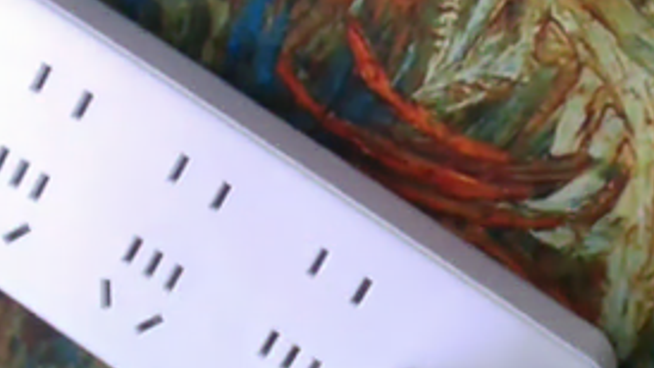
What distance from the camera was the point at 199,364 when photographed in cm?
27.9

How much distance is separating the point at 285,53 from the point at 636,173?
3.78 inches

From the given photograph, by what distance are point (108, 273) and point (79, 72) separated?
5.1 centimetres

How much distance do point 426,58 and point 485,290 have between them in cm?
6.1

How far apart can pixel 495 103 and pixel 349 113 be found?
0.04m

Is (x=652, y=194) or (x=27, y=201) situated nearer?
(x=652, y=194)

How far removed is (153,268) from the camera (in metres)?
0.28

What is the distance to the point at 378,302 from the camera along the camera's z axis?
261 mm

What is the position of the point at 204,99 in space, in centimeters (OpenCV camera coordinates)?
(-3.0, -2.1, 26.7)

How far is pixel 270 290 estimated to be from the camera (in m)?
0.27

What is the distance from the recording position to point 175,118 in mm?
267

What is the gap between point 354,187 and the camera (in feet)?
0.87

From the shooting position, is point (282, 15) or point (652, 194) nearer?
point (652, 194)

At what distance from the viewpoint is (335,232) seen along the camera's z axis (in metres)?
0.26

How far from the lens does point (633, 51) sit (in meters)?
0.26

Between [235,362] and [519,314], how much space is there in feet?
0.24

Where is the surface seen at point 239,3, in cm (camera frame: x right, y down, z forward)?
(-2.3, -4.8, 28.6)

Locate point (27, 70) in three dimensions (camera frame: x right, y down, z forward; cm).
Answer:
(-7.4, -2.9, 27.6)

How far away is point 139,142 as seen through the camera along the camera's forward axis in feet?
0.89

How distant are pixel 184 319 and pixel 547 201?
96 mm
